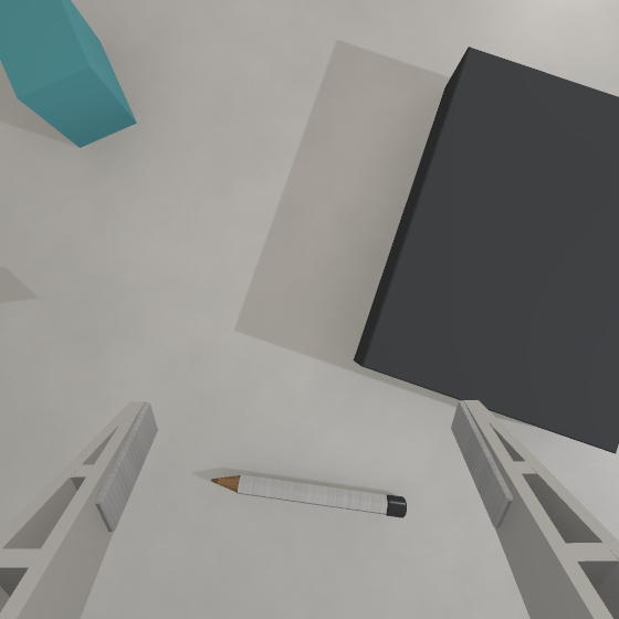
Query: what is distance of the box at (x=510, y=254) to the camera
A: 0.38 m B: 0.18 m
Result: B
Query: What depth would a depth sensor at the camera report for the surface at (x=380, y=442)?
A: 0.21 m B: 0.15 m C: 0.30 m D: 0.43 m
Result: A
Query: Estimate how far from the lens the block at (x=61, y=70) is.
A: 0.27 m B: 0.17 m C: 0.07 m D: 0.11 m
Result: B
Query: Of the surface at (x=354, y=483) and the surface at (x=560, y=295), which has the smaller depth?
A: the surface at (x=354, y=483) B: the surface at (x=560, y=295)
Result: B
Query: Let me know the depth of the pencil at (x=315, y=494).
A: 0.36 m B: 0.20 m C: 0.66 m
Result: B
